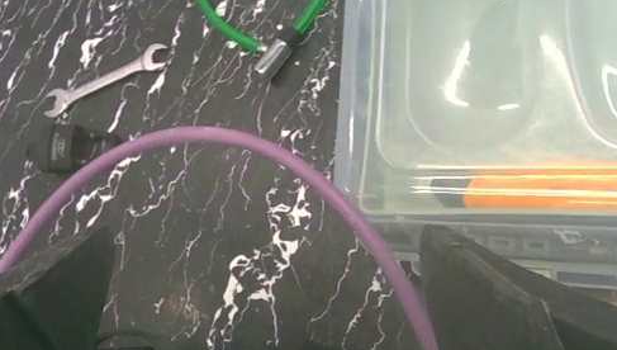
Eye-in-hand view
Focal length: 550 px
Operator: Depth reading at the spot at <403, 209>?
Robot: 11.8 inches
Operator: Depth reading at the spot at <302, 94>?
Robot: 21.6 inches
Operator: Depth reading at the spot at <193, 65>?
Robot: 23.7 inches
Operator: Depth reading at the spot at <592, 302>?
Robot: 3.6 inches
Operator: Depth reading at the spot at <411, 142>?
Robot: 11.6 inches
